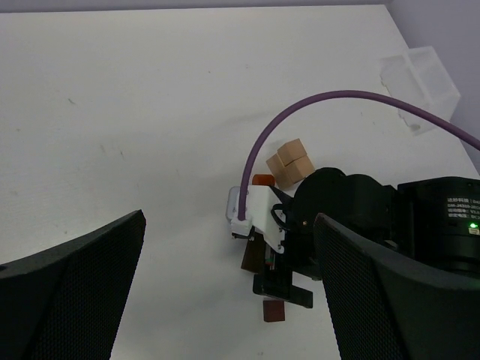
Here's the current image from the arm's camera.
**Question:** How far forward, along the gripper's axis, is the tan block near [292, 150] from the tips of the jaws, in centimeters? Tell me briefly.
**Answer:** Around 25.4 centimetres to go.

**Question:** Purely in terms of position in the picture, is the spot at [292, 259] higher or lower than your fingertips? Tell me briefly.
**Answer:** In the picture, the spot at [292, 259] appears lower than the fingertips.

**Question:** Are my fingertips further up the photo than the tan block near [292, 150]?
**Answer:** No.

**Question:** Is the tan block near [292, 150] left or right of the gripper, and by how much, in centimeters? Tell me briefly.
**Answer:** Close to 8.8 centimetres right.

